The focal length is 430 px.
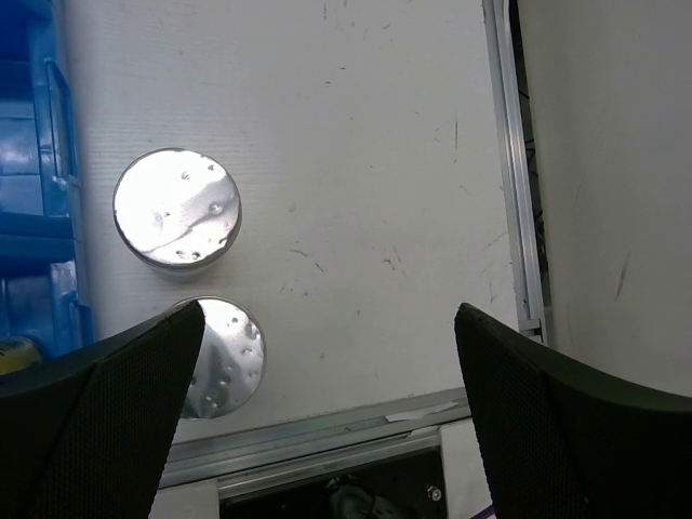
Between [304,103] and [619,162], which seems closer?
[304,103]

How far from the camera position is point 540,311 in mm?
492

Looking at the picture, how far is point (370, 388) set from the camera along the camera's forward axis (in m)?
0.382

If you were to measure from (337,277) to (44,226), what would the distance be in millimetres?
218

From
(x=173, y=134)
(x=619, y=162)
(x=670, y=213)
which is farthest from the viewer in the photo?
(x=619, y=162)

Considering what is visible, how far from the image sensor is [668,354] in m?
0.403

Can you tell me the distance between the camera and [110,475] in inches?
3.65

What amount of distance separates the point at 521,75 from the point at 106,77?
477 mm

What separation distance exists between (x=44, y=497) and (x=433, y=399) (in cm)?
36.9

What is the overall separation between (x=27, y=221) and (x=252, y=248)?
0.516 ft

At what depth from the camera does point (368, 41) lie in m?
0.407

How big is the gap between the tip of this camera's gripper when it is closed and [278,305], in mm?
216

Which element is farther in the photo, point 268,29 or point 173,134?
point 268,29

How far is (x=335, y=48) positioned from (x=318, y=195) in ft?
0.468

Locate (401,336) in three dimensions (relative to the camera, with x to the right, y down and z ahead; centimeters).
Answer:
(5.2, 6.6, 39.7)

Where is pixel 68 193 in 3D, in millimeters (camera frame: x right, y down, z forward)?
(-174, -46, 263)

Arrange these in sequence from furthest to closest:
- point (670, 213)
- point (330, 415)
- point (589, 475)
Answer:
point (670, 213), point (330, 415), point (589, 475)

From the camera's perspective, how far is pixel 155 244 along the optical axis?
0.191 metres

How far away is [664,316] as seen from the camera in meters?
0.405

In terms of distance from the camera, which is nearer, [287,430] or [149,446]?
[149,446]

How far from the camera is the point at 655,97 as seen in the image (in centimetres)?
40.1

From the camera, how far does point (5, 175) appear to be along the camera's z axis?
29.5 cm

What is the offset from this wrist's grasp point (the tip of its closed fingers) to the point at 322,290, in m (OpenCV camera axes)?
(-0.014, 0.005, 0.224)

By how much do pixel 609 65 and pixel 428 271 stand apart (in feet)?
0.975

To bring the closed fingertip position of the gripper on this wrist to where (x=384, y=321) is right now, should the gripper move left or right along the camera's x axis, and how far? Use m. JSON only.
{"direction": "right", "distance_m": 0.041}

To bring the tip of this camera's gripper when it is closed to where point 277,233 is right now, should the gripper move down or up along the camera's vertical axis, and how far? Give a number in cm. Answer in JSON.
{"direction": "up", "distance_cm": 4.5}

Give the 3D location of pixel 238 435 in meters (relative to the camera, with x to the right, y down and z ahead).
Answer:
(-0.088, 0.137, 0.342)
